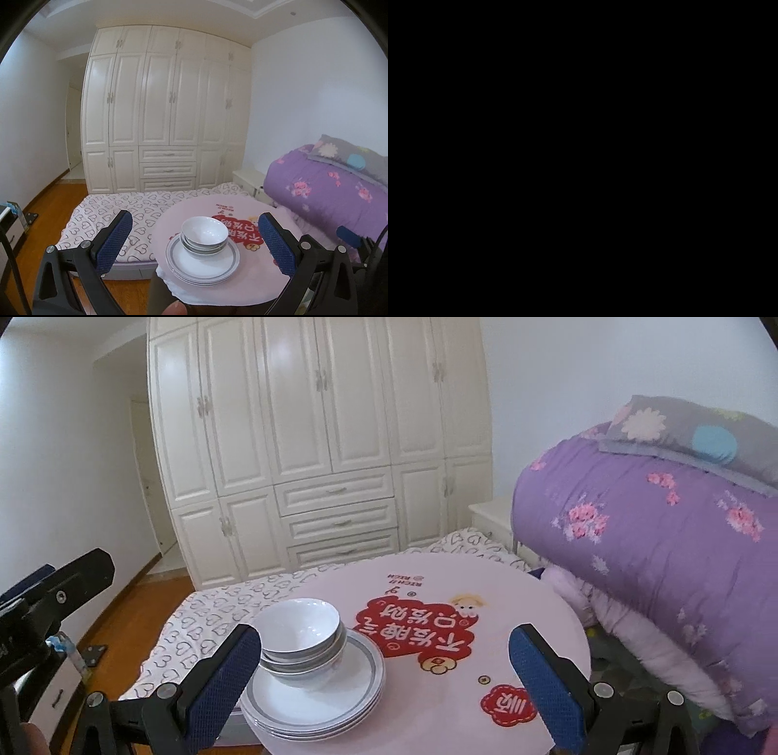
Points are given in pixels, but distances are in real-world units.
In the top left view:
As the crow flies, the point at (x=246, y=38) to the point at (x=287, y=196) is 2.28 m.
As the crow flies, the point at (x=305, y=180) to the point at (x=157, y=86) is 1.92 m.
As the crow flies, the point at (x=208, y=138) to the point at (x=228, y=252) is 1.94 m.
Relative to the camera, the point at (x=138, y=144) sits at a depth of 2.01 m.
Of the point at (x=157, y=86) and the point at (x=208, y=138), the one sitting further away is the point at (x=208, y=138).
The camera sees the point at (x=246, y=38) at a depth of 1.62 m.
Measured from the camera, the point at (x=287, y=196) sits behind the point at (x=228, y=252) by 0.37 m.
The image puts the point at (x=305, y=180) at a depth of 0.66 m.
